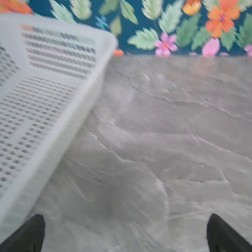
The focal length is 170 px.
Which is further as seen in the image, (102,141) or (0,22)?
(0,22)

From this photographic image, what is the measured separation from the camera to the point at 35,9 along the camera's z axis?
1.298 ft

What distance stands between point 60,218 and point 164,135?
7.90 inches

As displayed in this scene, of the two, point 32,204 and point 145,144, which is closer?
point 32,204

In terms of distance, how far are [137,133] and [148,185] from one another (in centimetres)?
8.9

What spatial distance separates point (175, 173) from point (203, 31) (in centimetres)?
35.8

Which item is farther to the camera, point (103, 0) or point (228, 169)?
point (103, 0)

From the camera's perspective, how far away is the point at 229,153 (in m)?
0.28

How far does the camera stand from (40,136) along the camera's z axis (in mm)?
289

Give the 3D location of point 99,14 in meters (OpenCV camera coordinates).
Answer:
(-0.063, -0.248, 0.402)

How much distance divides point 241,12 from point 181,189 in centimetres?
41.1

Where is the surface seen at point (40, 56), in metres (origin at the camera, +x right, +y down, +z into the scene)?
(-0.179, -0.136, 0.353)

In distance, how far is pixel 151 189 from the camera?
246 mm

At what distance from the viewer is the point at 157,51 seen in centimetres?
46.4

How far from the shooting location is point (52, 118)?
31.1 centimetres

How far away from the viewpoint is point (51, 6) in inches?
15.35

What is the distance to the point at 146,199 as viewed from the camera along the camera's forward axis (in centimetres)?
23.8

